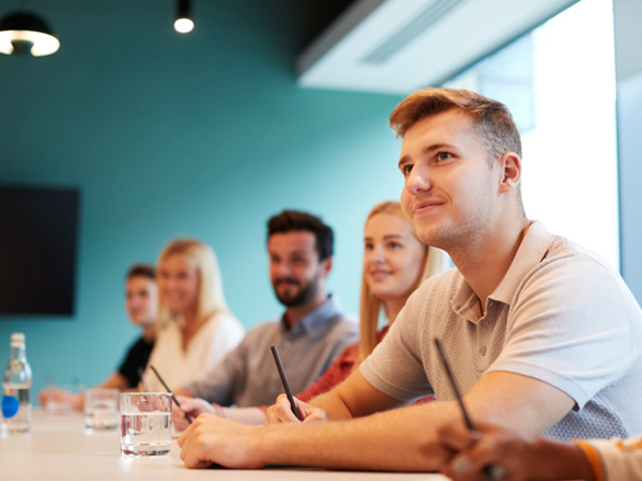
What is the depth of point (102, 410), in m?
2.36
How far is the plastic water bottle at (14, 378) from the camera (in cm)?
218.6
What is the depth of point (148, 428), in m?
1.47
